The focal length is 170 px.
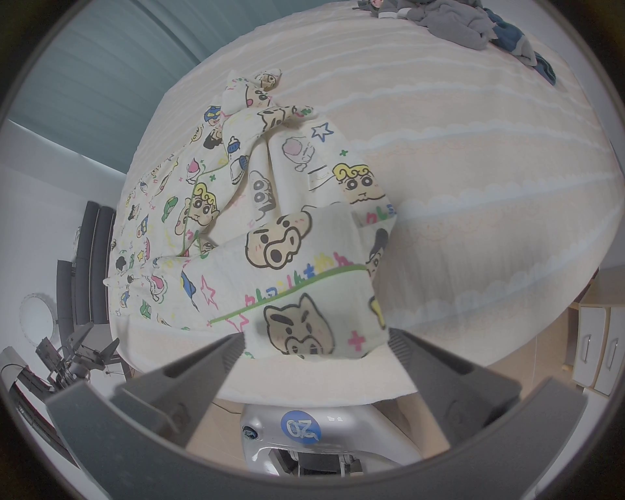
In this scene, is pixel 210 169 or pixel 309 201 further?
pixel 210 169

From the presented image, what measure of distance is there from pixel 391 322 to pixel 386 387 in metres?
0.059

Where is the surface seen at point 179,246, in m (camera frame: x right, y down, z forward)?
(-0.174, -0.005, 0.185)

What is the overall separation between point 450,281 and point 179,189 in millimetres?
349

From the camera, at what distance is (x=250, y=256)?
0.109m

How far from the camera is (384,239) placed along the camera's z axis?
4.58 inches

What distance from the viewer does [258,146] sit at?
14.6 cm

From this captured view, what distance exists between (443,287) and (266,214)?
15.1 centimetres

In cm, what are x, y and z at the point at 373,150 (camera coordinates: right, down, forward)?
(5.6, -9.2, 13.7)

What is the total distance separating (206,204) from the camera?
0.166 meters

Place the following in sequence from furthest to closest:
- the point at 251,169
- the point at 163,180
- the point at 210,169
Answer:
the point at 163,180 → the point at 210,169 → the point at 251,169

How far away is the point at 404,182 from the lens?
124 millimetres

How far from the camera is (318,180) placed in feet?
0.452

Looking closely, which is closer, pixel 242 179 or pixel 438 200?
pixel 438 200

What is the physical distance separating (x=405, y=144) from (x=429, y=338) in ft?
0.543

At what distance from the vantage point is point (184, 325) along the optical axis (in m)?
0.159

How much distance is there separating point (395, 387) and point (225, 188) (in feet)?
0.809

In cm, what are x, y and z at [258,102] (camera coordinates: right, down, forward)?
(-6.5, -18.0, 15.8)

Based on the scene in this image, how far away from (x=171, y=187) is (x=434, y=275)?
372 mm

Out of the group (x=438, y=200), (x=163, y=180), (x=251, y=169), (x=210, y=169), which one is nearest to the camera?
(x=438, y=200)

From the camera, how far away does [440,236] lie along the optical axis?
0.109 metres

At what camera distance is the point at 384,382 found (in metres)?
0.107

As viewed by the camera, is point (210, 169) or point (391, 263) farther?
point (210, 169)
